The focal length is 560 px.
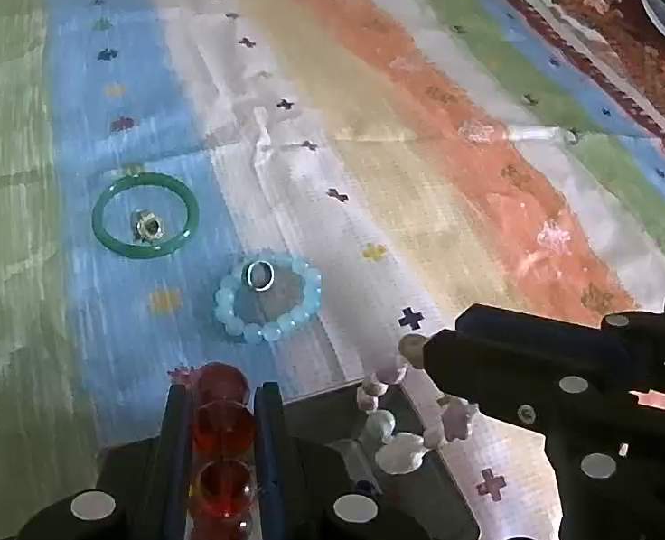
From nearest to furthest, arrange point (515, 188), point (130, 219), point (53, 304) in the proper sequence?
point (53, 304) → point (130, 219) → point (515, 188)

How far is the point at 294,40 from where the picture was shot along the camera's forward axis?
56.0cm

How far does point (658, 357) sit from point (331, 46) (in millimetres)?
517

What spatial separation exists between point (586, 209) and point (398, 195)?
0.678ft

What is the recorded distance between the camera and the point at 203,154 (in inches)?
16.17

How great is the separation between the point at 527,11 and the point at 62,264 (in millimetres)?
844

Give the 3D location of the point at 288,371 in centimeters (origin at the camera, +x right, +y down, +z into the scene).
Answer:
(-2.4, 5.8, 31.6)

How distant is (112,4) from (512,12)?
0.617 metres

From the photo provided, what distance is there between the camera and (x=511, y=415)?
0.418ft

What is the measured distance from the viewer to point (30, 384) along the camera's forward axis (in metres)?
0.265

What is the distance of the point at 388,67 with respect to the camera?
579mm

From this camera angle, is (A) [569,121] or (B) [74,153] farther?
(A) [569,121]

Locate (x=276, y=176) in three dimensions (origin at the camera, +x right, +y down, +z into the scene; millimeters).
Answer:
(-41, -70, 411)

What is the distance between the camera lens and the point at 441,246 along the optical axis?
41.2 cm

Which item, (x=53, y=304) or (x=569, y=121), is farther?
(x=569, y=121)

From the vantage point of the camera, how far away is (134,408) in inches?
10.83

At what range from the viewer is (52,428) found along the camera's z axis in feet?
0.828
